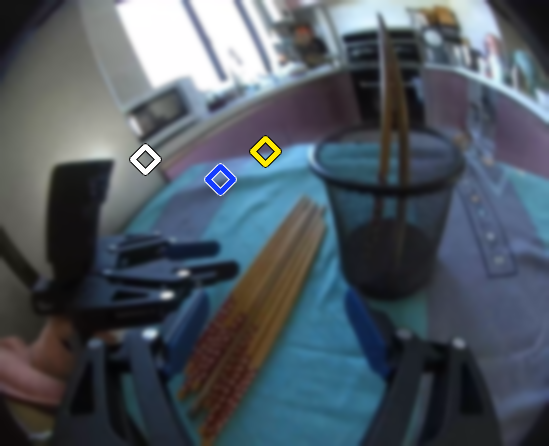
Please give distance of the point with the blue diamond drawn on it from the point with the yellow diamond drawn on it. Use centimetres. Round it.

76 cm.

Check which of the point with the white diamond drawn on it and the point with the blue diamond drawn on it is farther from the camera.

The point with the white diamond drawn on it.

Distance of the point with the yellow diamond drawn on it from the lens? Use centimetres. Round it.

103 cm.

